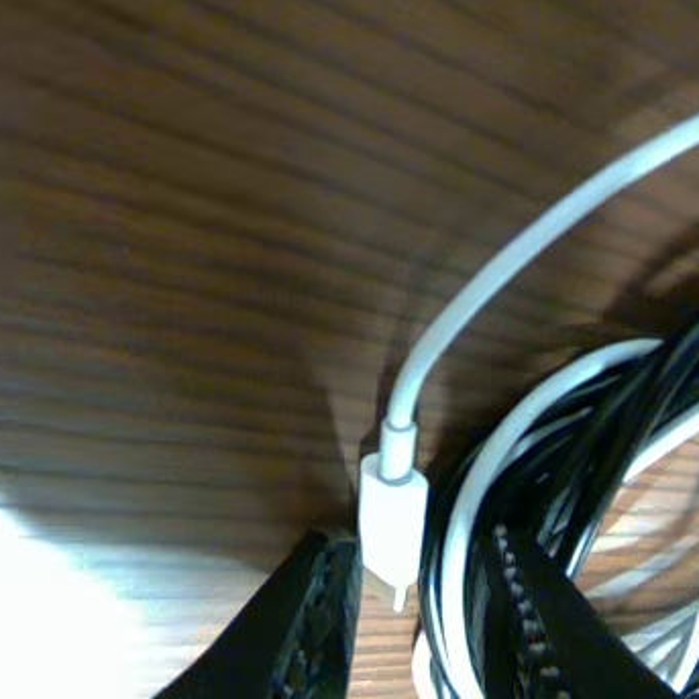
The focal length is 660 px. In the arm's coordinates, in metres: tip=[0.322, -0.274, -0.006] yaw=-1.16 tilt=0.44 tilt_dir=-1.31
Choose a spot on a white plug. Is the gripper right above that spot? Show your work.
White plug: pixel (392, 516)
Spot straight below the gripper: (403, 560)
Gap right in the image ≈ -0.001 m
Gap up in the image ≈ 0.009 m
Image right, in the arm's axes = (cos(yaw), sin(yaw)) = (cos(-1.16), sin(-1.16)) = (0.399, -0.917)
Image up, in the arm's axes = (-sin(yaw), cos(yaw)) = (0.917, 0.399)
Move = gap right × image right + gap up × image up = -0.001 × (0.399, -0.917) + 0.009 × (0.917, 0.399) = (0.008, 0.005) m
Goal = tip + move = (0.322, -0.274) + (0.008, 0.005) = (0.330, -0.269) m
Length of the move = √(0.008² + 0.005²) = 0.009 m
Lined up (within 0.02 m)? 0.009 < 0.02, so yes
